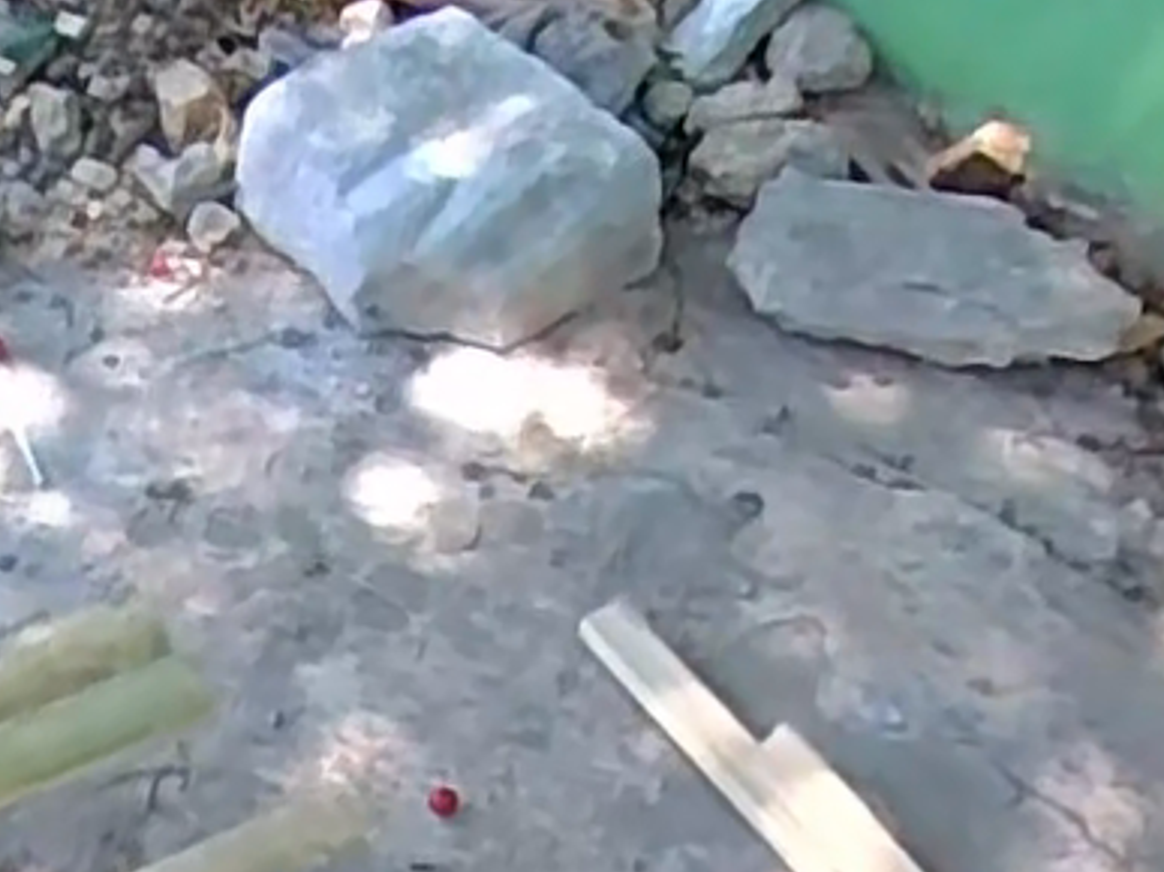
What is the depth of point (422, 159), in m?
1.12
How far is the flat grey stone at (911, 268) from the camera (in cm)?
115.4
